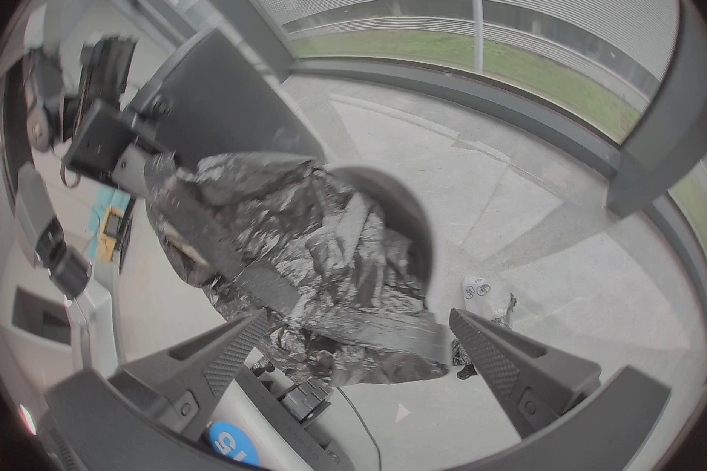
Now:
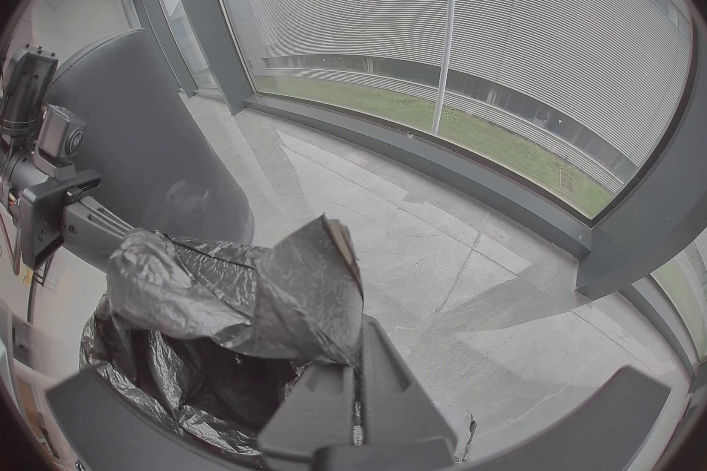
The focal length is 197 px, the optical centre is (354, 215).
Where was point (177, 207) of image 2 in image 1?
[281, 146]
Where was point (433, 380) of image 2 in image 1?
[481, 265]
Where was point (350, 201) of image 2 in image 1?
[405, 134]
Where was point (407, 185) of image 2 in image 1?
[451, 116]
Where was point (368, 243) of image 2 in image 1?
[423, 164]
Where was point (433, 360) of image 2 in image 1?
[480, 249]
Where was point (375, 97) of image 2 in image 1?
[413, 45]
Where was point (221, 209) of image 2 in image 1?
[307, 148]
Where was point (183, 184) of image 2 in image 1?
[282, 131]
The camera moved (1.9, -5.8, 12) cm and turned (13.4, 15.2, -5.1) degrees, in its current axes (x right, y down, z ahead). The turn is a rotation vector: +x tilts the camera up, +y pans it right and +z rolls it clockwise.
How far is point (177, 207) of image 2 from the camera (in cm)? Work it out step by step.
Same point in image 1: (281, 146)
Lens distortion: too large to triangulate
Depth by eye ≈ 21.8 cm
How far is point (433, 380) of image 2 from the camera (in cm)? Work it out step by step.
Same point in image 1: (481, 265)
Lens distortion: too large to triangulate
Depth by eye ≈ 23.8 cm
